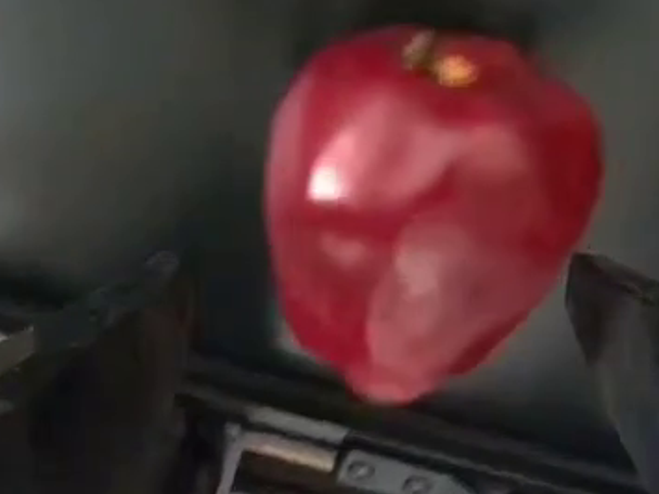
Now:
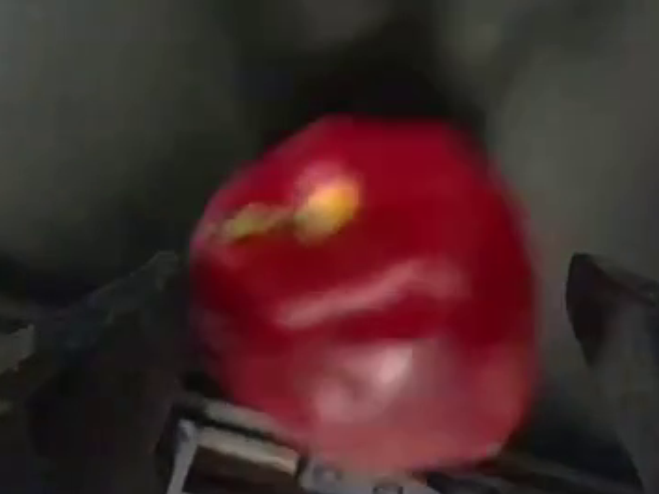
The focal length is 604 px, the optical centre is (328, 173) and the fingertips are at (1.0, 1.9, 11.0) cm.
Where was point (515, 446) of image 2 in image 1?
[532, 440]
